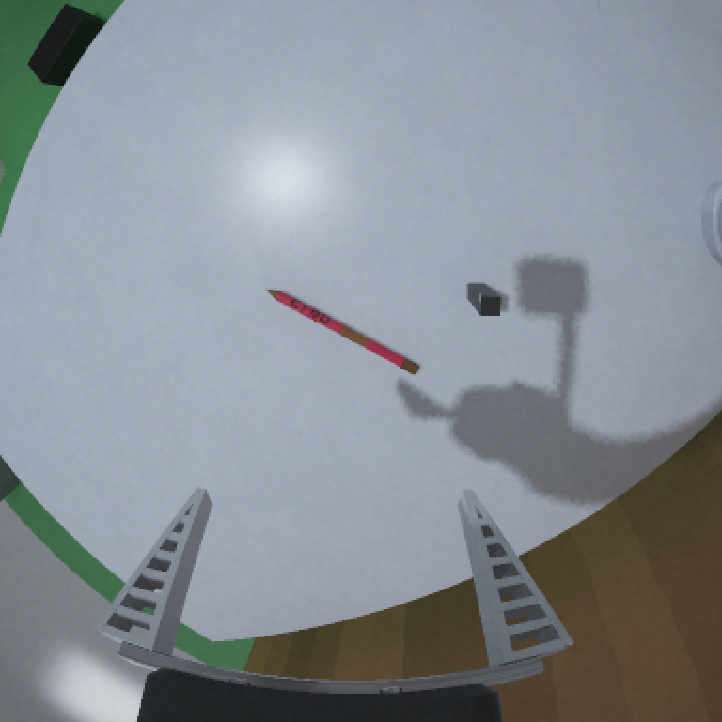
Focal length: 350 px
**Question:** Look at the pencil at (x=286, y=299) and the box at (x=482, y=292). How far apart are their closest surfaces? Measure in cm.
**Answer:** 7.1 centimetres

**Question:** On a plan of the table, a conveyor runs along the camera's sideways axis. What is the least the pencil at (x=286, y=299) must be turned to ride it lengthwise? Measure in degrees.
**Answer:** 28 degrees

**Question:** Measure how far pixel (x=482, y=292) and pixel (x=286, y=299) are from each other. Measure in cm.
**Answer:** 15.8 centimetres

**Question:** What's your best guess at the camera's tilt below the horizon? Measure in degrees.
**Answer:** 66 degrees

